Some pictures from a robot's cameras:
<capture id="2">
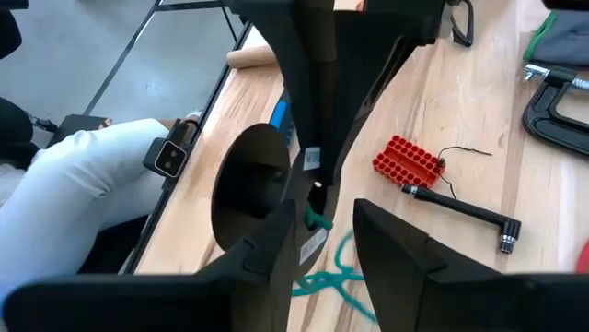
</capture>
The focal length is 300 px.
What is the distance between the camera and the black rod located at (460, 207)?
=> 0.288 m
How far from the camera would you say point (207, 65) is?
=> 1.780 m
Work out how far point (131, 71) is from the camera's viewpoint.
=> 2.046 m
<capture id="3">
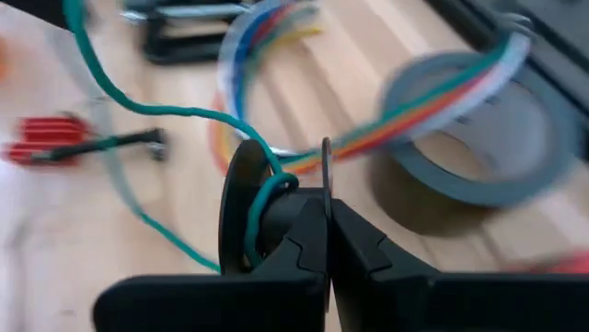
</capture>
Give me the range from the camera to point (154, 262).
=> 0.225 m
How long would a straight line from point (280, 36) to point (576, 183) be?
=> 0.288 m
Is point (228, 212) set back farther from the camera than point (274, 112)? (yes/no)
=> No
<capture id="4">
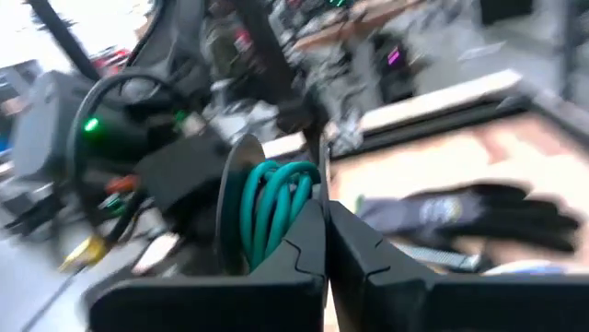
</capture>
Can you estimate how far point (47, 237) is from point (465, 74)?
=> 4.327 m
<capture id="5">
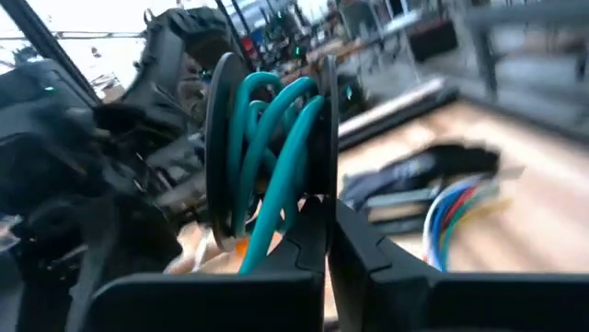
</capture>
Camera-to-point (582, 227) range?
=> 0.289 m
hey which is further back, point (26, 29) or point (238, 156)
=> Point (26, 29)
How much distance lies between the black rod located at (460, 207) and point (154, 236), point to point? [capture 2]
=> 0.387 m
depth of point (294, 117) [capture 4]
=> 0.540 m
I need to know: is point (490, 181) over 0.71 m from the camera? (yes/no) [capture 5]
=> No
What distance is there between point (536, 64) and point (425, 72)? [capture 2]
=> 0.113 m
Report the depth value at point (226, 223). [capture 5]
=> 0.108 m
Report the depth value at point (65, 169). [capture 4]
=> 0.198 m
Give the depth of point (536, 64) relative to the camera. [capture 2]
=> 0.324 m
